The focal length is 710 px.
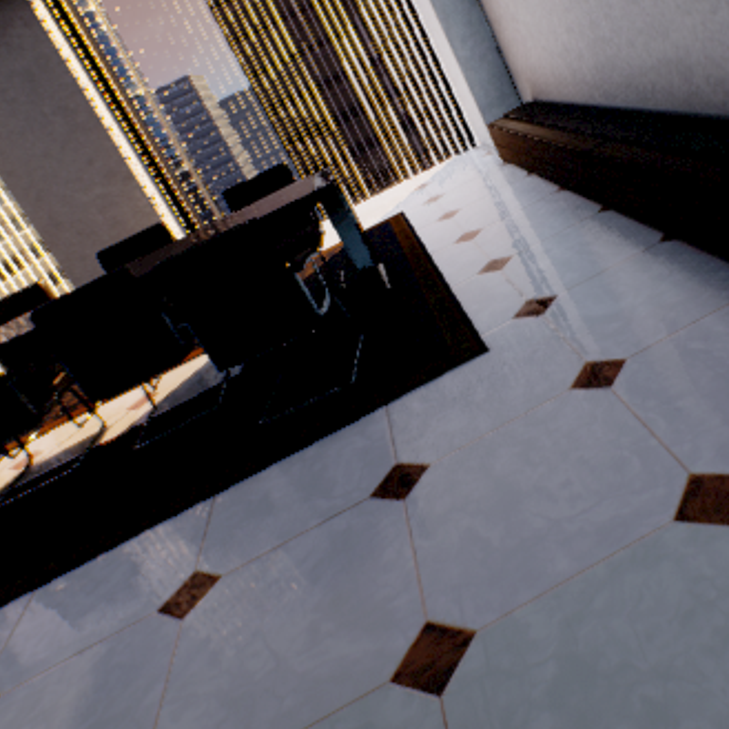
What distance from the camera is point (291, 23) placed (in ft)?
186

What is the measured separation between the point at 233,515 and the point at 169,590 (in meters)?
0.33

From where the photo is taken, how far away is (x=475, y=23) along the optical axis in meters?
5.72

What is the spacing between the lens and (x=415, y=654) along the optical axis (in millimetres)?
1802

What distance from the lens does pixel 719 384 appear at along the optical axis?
6.49 feet

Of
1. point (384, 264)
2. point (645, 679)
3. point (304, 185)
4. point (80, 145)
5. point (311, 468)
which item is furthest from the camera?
point (80, 145)

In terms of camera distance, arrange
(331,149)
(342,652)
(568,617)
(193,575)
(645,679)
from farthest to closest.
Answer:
1. (331,149)
2. (193,575)
3. (342,652)
4. (568,617)
5. (645,679)

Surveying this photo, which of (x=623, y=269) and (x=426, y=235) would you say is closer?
(x=623, y=269)

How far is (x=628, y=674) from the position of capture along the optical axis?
1445 millimetres

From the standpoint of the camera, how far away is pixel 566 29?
408cm

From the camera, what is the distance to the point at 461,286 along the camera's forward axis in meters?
3.71

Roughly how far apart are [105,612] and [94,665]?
0.26 m

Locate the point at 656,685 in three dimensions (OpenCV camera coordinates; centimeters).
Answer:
(56, 60, 139)

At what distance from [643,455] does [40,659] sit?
2056 mm

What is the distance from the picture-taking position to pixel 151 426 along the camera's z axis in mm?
4189

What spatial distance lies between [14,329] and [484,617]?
3.55 metres

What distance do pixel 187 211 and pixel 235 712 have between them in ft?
19.3

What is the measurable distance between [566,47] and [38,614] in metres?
4.02

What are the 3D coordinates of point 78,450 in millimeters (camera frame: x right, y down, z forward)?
(-1564, 430, 4490)

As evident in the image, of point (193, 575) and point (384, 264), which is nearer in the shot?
point (193, 575)

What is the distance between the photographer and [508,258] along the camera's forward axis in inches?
147

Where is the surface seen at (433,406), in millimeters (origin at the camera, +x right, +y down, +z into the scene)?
(281, 142, 2767)

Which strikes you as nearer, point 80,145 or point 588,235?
point 588,235
